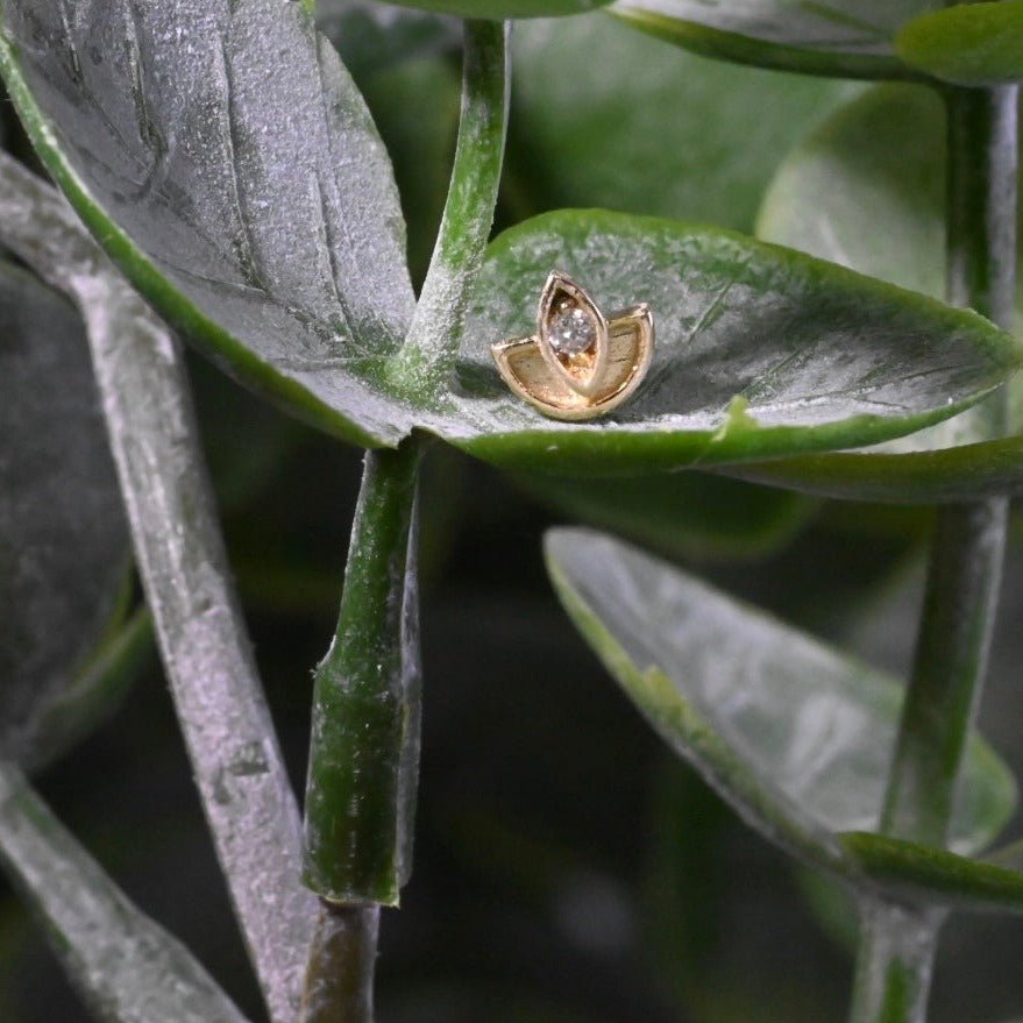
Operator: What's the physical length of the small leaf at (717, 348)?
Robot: 2.3 centimeters.
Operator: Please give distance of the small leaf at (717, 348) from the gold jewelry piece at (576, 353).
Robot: 0.7 centimeters.
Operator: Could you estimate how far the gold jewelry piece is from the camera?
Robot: 9.5 centimeters.
